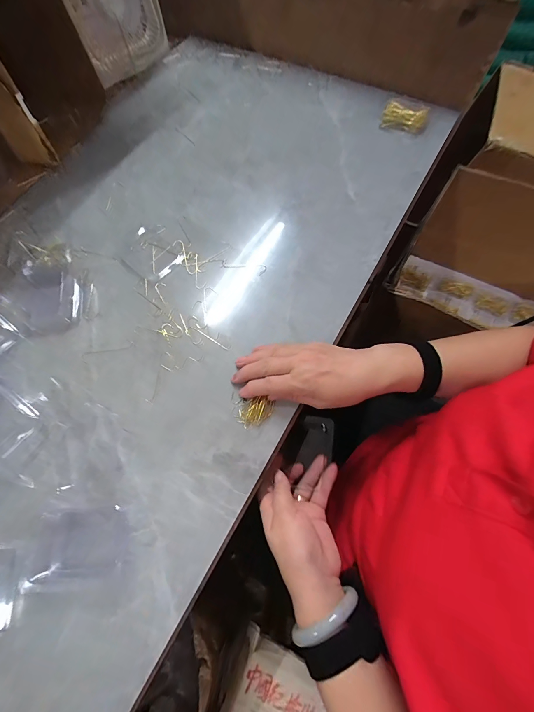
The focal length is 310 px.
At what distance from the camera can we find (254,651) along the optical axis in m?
0.498

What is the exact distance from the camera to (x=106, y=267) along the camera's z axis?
1.439 ft

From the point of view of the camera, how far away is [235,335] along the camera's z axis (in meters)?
0.394

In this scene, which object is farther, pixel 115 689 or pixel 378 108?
pixel 378 108

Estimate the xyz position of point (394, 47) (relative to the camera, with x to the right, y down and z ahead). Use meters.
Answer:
(0.226, -0.547, 0.540)

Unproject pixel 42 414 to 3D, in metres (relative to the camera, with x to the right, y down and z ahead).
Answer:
(-0.263, 0.067, 0.362)

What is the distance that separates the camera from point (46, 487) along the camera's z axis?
1.086 feet

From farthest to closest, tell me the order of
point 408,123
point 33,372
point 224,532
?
point 408,123, point 33,372, point 224,532

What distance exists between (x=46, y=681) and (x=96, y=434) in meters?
0.214

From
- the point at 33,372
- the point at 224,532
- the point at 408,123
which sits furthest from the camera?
the point at 408,123

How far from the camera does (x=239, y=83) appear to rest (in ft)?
2.004

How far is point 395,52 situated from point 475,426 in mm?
678

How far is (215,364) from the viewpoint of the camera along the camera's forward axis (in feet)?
1.243

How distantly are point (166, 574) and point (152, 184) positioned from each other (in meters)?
0.546

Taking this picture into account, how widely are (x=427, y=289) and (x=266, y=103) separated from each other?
1.822ft

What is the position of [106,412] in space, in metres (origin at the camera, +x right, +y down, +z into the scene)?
(-0.188, 0.065, 0.363)

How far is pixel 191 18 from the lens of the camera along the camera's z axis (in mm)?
684

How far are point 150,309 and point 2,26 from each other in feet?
1.765

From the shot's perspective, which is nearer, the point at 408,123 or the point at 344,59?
the point at 408,123

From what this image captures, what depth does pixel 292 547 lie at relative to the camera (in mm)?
290

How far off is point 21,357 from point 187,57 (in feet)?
2.332

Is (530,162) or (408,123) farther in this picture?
(530,162)

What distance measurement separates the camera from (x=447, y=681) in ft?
0.567
